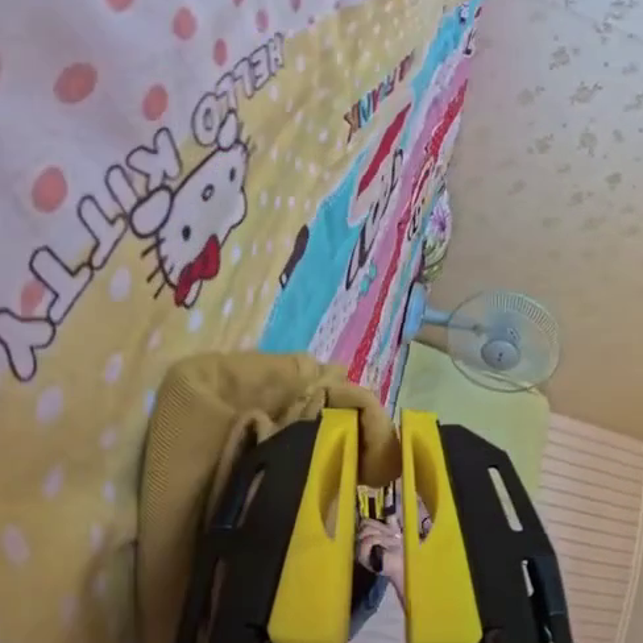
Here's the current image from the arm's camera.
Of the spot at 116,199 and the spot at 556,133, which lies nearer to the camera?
The spot at 116,199.
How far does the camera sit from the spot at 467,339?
1283 millimetres.
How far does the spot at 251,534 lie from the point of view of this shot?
73 millimetres.
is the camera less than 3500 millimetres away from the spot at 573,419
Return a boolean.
True
